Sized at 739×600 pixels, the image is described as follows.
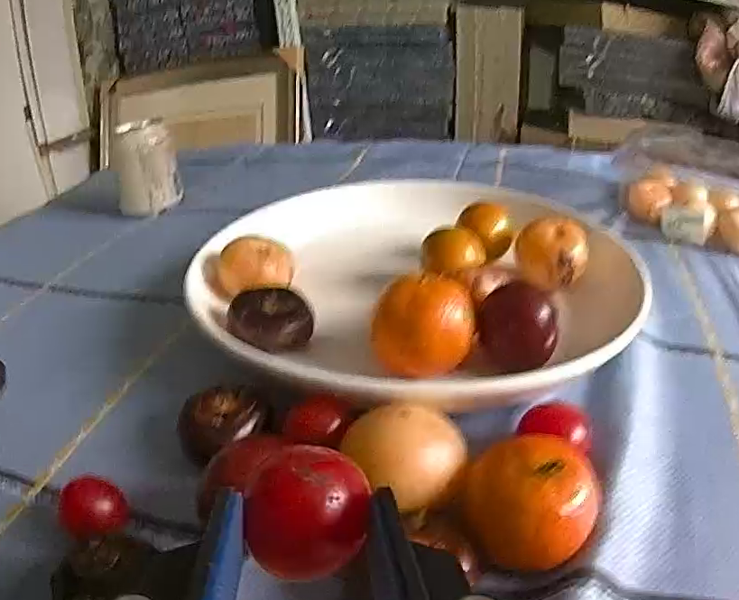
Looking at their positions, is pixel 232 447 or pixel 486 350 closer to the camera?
pixel 232 447

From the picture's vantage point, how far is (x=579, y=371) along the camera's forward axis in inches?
8.24

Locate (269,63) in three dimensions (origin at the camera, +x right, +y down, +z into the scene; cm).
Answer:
(-24.5, -62.8, 135.0)

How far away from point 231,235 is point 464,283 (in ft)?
0.533

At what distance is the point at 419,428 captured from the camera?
184 mm

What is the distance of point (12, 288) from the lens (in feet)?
1.278

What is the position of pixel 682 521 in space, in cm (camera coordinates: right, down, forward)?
(12.6, 8.2, 18.1)

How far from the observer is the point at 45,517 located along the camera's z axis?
0.190 metres

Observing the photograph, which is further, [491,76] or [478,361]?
[491,76]

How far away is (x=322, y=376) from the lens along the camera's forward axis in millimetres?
209

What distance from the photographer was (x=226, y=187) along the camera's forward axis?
572mm

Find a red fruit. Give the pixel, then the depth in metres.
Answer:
[306, 523], 0.112 metres

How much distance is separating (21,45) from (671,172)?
62.41 inches

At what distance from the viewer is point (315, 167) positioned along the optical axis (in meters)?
0.608

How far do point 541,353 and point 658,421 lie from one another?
0.067 metres

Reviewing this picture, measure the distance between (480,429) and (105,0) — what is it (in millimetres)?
1832

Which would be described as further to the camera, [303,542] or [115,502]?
[115,502]

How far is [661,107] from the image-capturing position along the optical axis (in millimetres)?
1172

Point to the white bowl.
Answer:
(416, 379)
